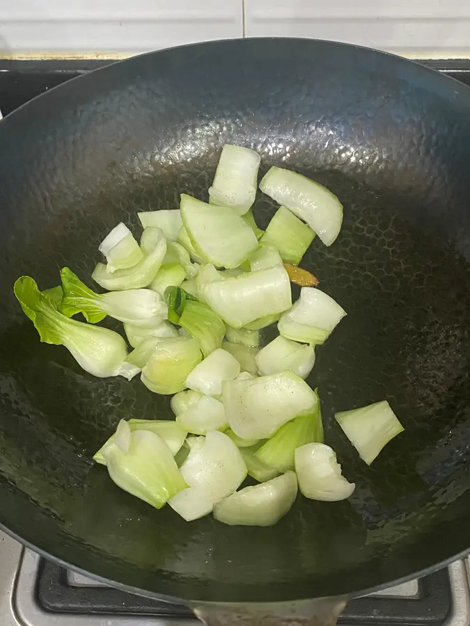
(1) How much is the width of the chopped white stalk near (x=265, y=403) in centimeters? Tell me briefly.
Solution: I'd put it at 3.5 centimeters.
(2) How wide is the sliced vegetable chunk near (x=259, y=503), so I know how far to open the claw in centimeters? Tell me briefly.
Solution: 2.4 centimeters or so.
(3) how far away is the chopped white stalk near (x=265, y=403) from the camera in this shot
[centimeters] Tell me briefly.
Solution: Its depth is about 52.5 centimeters.
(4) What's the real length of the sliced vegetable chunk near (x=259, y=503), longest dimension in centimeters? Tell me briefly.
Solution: Around 5.0 centimeters long.
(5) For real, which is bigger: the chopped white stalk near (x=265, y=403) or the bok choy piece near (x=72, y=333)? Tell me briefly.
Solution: It's the bok choy piece.
